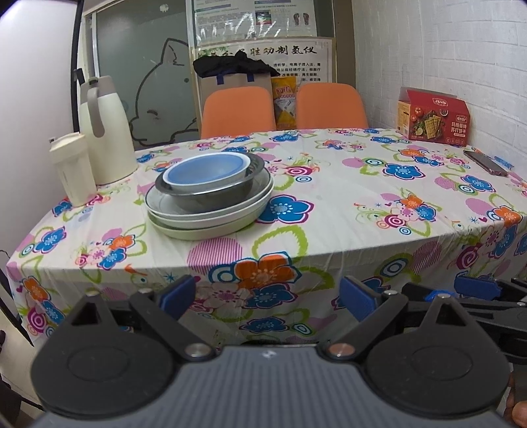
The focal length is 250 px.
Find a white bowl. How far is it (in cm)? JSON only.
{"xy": [204, 173], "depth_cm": 35.1}
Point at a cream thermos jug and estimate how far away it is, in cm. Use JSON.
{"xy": [103, 122], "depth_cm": 42.6}
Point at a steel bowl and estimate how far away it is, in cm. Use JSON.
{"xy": [229, 195], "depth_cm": 27.3}
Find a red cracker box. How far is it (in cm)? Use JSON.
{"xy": [427, 115], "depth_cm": 58.7}
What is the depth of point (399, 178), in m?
0.401
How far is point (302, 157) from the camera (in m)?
0.509
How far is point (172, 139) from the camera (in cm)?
166.2
